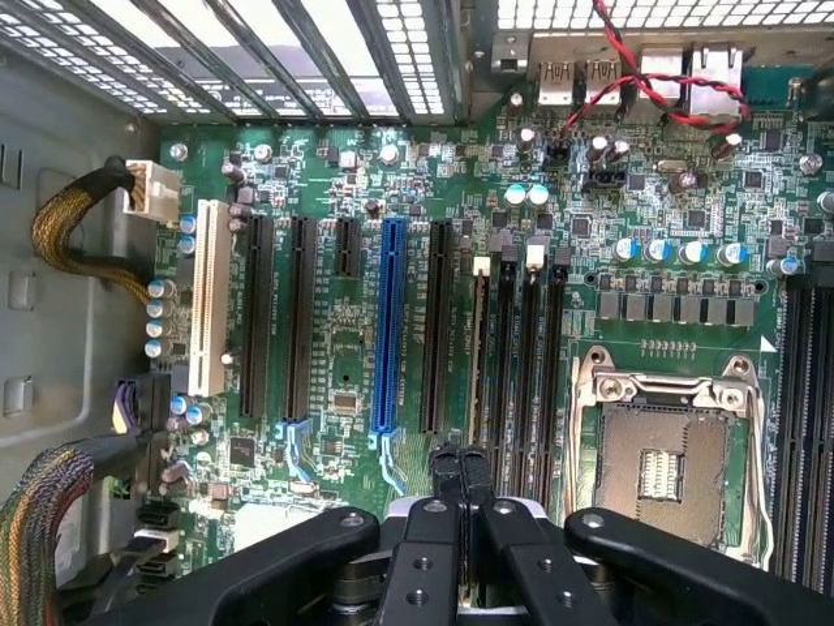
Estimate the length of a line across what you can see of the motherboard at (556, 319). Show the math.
True size ~ 27.2 cm
Edge pixels: (148, 324), (786, 317)
Size in pixels = sqrt((786 - 148)**2 + (324 - 317)**2) = 638 px
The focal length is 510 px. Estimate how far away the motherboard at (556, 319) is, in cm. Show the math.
Distance = focal length * true size / size in pixels = 510 * 27.2 / 638 = 21.7 cm
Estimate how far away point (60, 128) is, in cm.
19.5
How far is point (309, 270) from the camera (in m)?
0.228
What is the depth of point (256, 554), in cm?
8.8
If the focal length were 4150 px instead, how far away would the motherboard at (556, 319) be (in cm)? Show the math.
Distance = focal length * true size / size in pixels = 4150 * 27.2 / 638 = 176.9 cm
